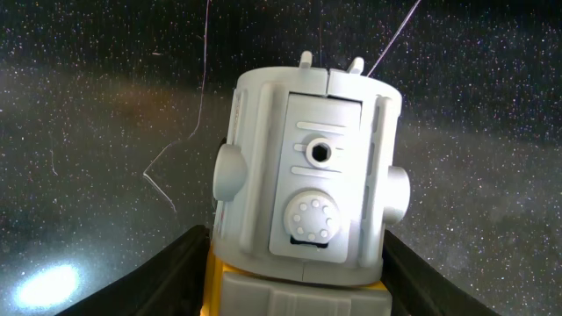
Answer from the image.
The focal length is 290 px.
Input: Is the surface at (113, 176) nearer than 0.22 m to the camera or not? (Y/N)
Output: Y.
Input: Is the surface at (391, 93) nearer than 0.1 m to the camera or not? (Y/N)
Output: Y.
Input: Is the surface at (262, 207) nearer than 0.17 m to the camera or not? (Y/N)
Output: Y.
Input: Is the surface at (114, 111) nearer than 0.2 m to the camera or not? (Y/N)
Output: Y.
